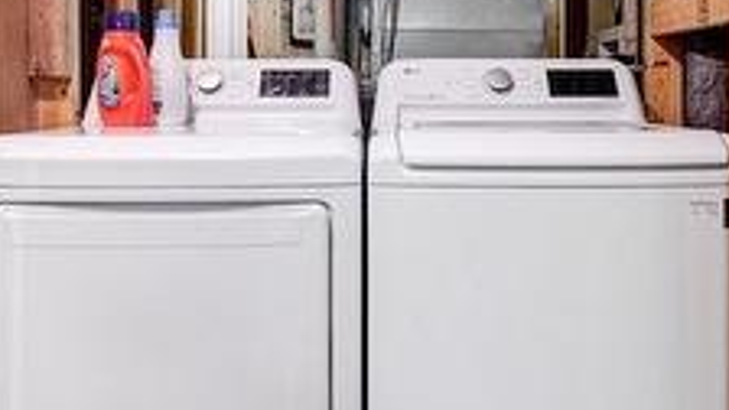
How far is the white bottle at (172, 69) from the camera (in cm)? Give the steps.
Endpoints: (164, 7), (174, 130)
Physical size ≈ 25.2 cm
Size in pixels = √((174 - 164)² + (130 - 7)²) = 123 px
Focal length ≈ 890 px
Distance = focal length × physical size / size in pixels = 890 × 25.2 / 123 = 182.3 cm
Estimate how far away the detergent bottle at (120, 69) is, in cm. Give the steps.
Endpoints: (120, 9), (120, 130)
Physical size ≈ 23.9 cm
Size in pixels = 130 - 9 = 121 px
Distance = focal length × physical size / size in pixels = 890 × 23.9 / 121 = 175.8 cm
